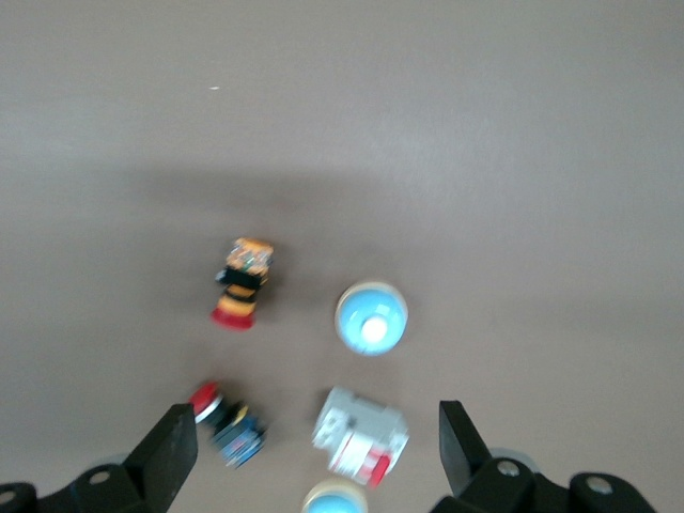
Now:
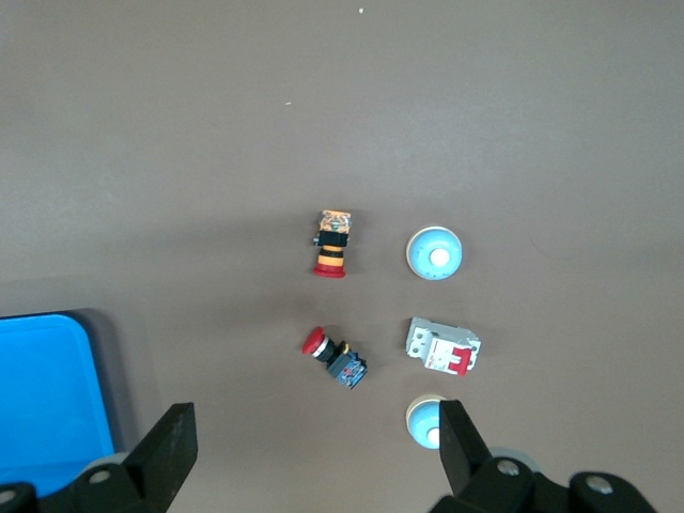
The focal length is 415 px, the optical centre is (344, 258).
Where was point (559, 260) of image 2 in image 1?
[522, 349]
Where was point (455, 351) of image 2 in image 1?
[371, 454]
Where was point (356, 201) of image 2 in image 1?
[284, 233]
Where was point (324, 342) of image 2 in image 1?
[215, 402]
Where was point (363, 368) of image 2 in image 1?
[259, 442]
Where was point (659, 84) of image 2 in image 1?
out of view
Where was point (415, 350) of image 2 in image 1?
[324, 436]
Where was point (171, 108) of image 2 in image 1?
[51, 60]
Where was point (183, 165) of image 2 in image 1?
[59, 141]
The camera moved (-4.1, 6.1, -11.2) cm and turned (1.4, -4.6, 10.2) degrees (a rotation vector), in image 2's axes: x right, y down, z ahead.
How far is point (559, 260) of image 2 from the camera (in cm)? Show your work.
Match in image 1: (522, 349)
Lens distortion: small
With the camera's turn undone = (522, 349) rotated by (-1.4, 4.6, -10.2) degrees = (579, 326)
Shift in y = 326 - 260 = 66 px
Pixels from centre = 326 - 258 = 68 px
Depth = (focal length * move down - pixels from centre * move ahead) / shift = (415 * 6.1 - 68 * (-11.2)) / 66 = (2531.5 - (-761.6)) / 66 = 3293.1 / 66 = 49.9 cm
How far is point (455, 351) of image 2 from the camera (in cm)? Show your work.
Match in image 1: (371, 454)
Lens distortion: small
With the camera's turn undone = (371, 454) rotated by (-1.4, 4.6, -10.2) degrees = (441, 458)
Shift in y = 458 - 351 = 107 px
Pixels from centre = 458 - 258 = 200 px
Depth = (focal length * move down - pixels from centre * move ahead) / shift = (415 * 6.1 - 200 * (-11.2)) / 107 = (2531.5 - (-2240)) / 107 = 4771.5 / 107 = 44.6 cm
